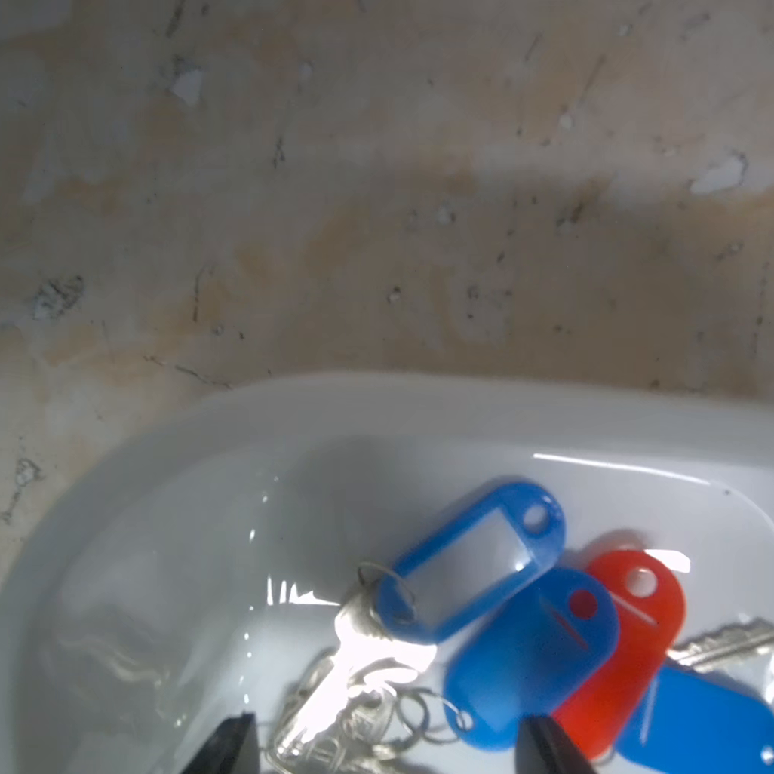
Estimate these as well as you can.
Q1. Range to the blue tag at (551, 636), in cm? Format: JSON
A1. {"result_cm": 11.0}

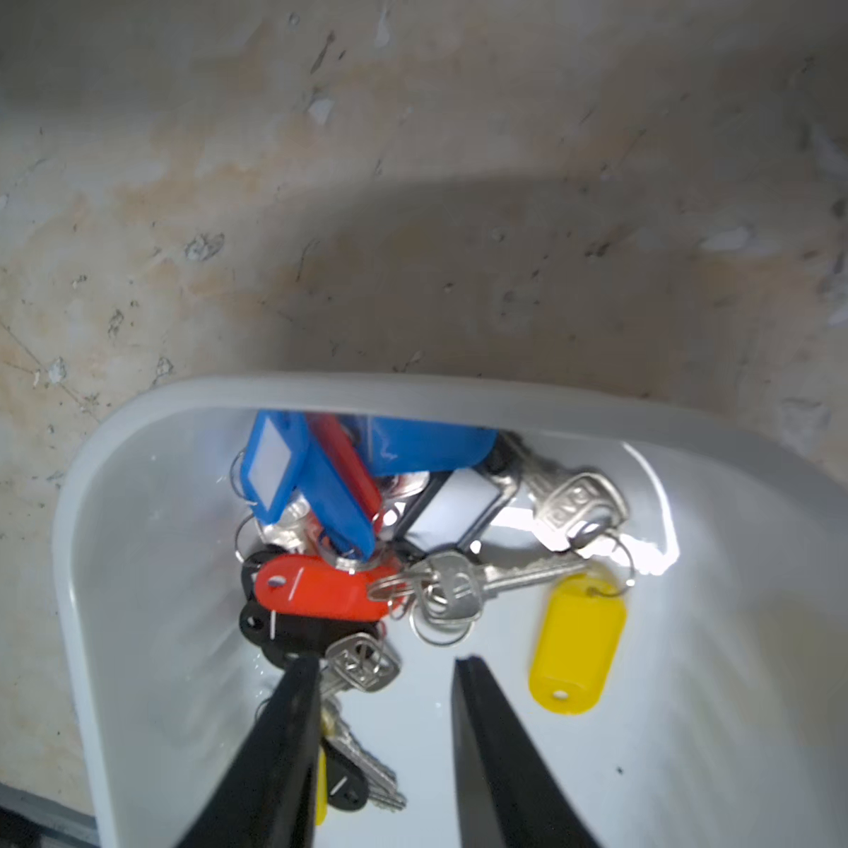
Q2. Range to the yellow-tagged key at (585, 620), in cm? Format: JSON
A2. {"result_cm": 14.3}

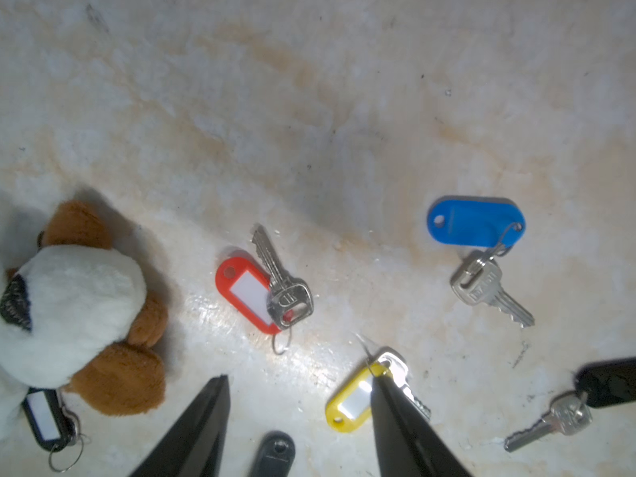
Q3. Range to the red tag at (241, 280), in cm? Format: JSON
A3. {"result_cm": 14.7}

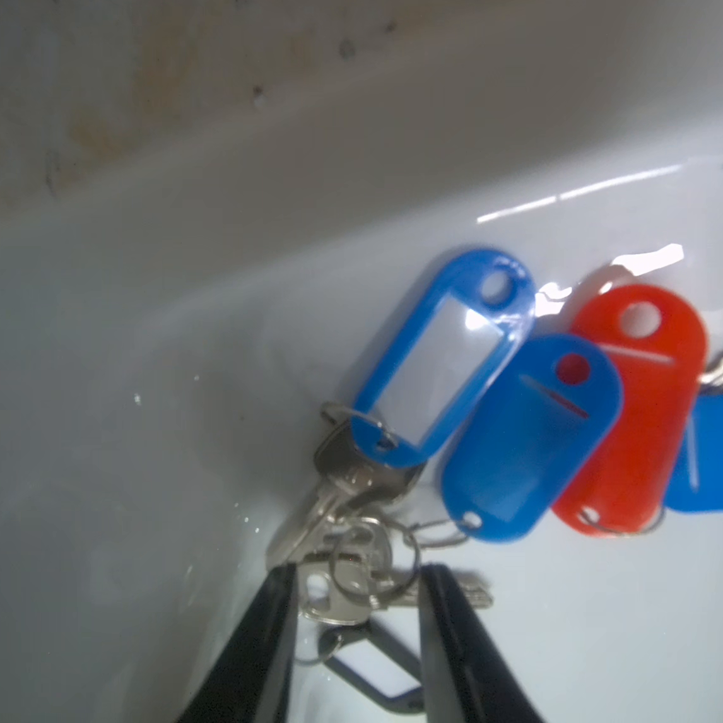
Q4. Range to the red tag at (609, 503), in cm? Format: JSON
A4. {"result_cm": 8.7}

